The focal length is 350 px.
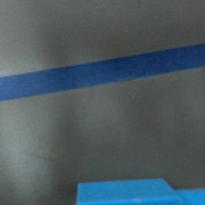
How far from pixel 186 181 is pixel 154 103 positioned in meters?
0.037

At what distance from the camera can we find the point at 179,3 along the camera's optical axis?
15.4cm

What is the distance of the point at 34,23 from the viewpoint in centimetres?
15.2

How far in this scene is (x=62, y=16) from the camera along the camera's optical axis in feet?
0.500

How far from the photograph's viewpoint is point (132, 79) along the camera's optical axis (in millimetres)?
154

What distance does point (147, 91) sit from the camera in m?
0.154

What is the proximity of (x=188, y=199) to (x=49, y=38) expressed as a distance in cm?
8.6

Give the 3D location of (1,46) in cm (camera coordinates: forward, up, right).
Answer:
(15.1, 2.4, -4.3)

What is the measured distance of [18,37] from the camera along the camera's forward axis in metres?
0.152

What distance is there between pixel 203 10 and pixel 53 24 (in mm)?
65

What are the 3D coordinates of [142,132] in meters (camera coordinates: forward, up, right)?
(0.154, -0.013, 0.017)

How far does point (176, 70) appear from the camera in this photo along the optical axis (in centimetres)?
15.4

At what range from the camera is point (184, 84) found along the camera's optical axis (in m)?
0.155

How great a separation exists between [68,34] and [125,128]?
0.048m

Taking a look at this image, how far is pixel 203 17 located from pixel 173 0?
15mm

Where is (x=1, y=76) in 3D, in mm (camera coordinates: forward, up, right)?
(151, 11, -43)

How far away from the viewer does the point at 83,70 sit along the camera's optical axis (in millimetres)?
153
